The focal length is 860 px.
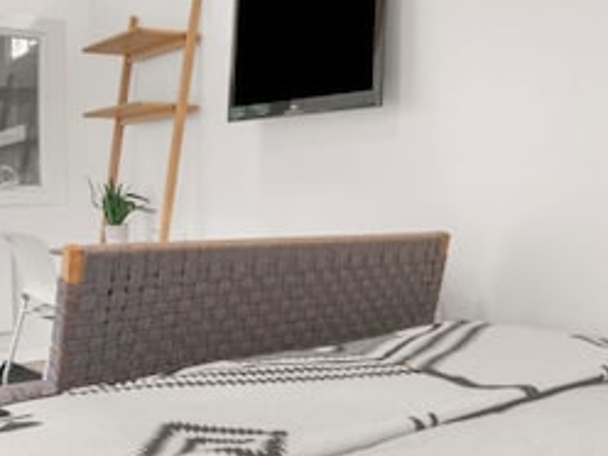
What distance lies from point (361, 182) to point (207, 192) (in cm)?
121

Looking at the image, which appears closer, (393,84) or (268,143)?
(393,84)

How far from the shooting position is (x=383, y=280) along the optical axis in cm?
216

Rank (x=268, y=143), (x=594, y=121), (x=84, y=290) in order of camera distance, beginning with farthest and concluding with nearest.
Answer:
(x=268, y=143) > (x=594, y=121) > (x=84, y=290)

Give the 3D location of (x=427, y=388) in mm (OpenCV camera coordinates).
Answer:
(205, 266, 1402)

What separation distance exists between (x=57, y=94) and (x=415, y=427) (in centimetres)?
452

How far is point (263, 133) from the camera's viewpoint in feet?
12.0

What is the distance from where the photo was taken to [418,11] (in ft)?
9.24

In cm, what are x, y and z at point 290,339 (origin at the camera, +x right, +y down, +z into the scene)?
(-3, 26, 200)

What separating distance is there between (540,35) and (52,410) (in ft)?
5.44

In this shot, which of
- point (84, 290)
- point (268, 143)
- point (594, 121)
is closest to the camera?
point (84, 290)

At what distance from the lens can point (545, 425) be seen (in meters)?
1.19

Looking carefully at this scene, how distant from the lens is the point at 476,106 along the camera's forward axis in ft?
8.48

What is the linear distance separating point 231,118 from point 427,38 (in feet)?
3.41

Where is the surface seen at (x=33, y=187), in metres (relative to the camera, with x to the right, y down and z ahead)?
(-1.48, -0.21, 5.31)

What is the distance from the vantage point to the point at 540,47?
2356 mm

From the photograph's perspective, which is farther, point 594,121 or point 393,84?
point 393,84

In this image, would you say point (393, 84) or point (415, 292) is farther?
point (393, 84)

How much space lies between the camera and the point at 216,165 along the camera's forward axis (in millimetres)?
4033

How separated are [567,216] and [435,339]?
2.43 ft

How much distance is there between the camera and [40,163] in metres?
5.34

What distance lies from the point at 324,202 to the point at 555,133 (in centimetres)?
116

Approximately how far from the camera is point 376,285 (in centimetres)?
214
